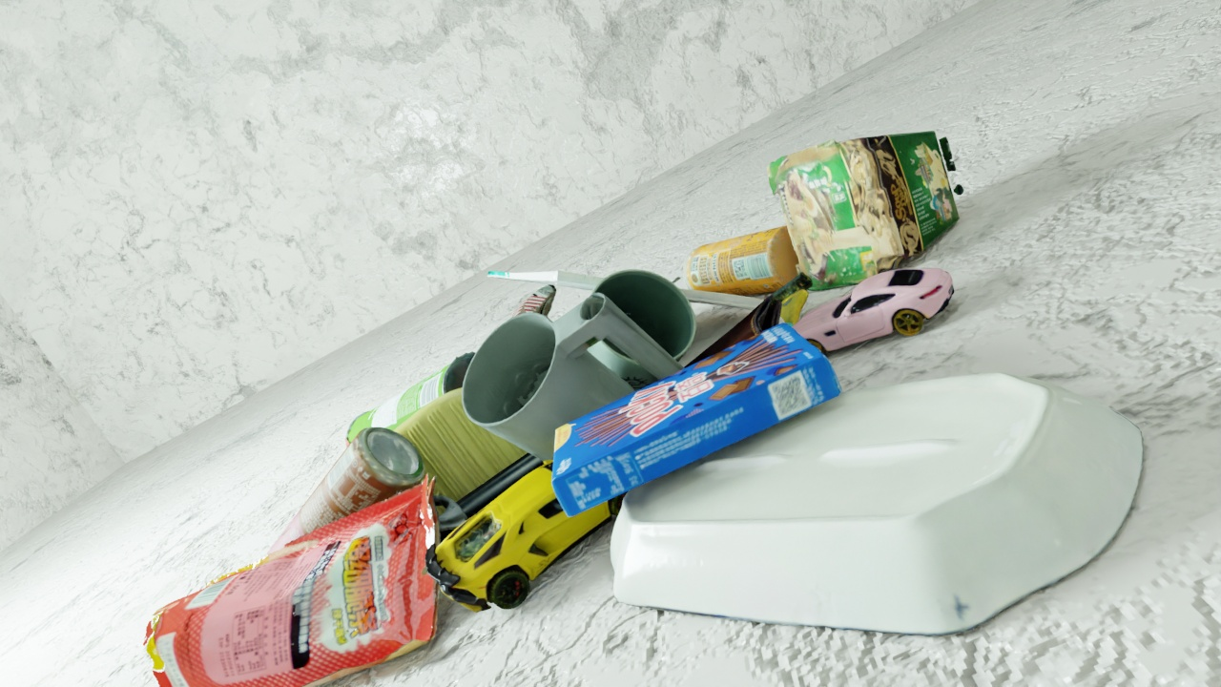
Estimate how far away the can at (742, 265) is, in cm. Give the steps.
Opposite edges: (687, 281), (796, 256)
Physical size ≈ 10.7 cm
Size in the image = √((796 - 687)² + (281 - 256)²) = 112 px
Focal length ≈ 880 px
Depth = focal length · physical size / size in the image = 880 · 10.7 / 112 = 84.1 cm
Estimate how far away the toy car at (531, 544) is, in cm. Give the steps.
Opposite edges: (427, 567), (617, 500)
Physical size ≈ 12.3 cm
Size in the image = √((617 - 427)² + (567 - 500)²) = 201 px
Depth = focal length · physical size / size in the image = 880 · 12.3 / 201 = 53.9 cm
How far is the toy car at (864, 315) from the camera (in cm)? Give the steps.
Opposite edges: (793, 326), (952, 294)
Physical size ≈ 11.1 cm
Size in the image = √((952 - 793)² + (326 - 294)²) = 162 px
Depth = focal length · physical size / size in the image = 880 · 11.1 / 162 = 60.3 cm
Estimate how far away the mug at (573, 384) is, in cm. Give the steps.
Opposite edges: (478, 426), (632, 319)
Physical size ≈ 12.7 cm
Size in the image = √((632 - 478)² + (426 - 319)²) = 188 px
Depth = focal length · physical size / size in the image = 880 · 12.7 / 188 = 59.4 cm
